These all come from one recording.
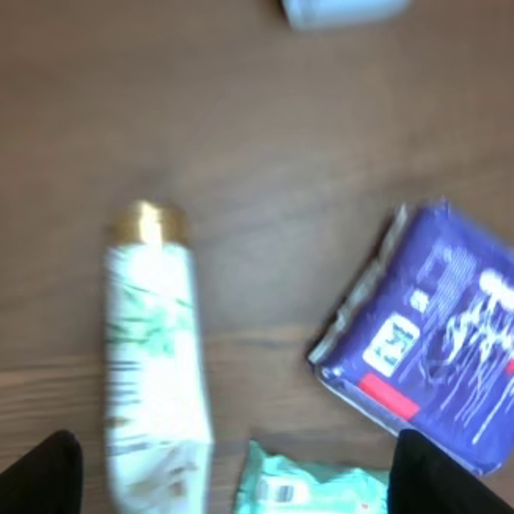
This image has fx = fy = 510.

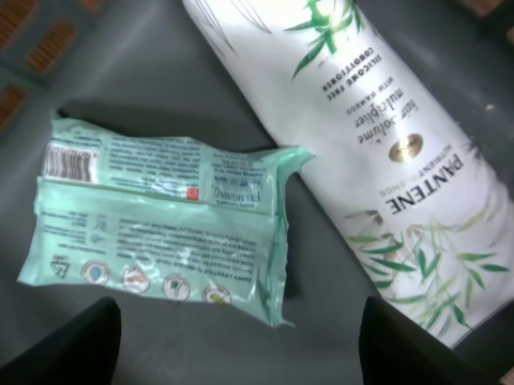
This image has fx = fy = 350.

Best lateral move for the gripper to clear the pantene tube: left.
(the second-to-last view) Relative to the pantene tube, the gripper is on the right.
